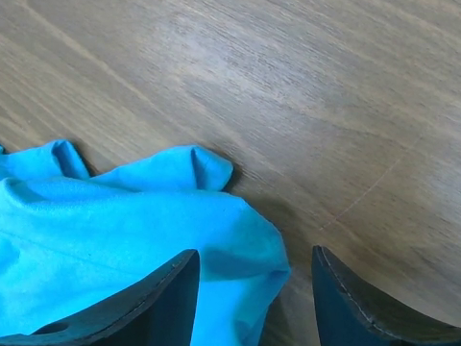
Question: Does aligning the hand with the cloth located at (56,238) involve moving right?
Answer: Nope.

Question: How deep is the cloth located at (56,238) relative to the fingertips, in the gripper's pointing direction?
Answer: Looks like 2.1 cm.

